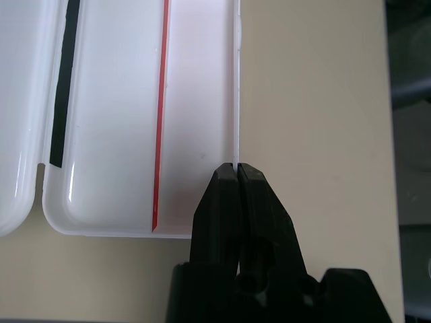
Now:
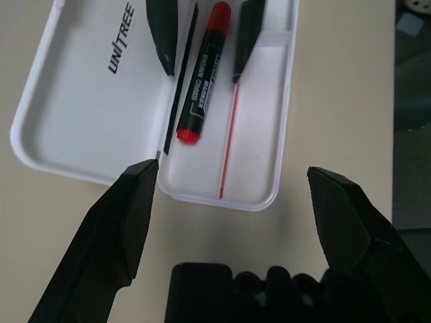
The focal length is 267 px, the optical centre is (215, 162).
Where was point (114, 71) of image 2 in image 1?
out of view
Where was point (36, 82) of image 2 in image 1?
out of view
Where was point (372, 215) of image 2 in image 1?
on the gripper
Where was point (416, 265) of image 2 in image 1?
on the gripper
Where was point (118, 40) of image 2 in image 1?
out of view
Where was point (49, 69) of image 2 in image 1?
out of view
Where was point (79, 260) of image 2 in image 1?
on the gripper
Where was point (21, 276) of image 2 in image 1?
out of view
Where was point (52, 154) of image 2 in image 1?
out of view
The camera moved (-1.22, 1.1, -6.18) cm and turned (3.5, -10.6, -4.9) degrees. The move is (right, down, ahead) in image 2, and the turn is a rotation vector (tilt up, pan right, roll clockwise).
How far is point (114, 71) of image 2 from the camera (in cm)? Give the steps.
Match in image 1: out of view, so can't triangulate
Estimated depth ≈ 17.9 cm
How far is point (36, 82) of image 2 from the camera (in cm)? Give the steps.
Match in image 1: out of view, so can't triangulate
Estimated depth ≈ 13.8 cm
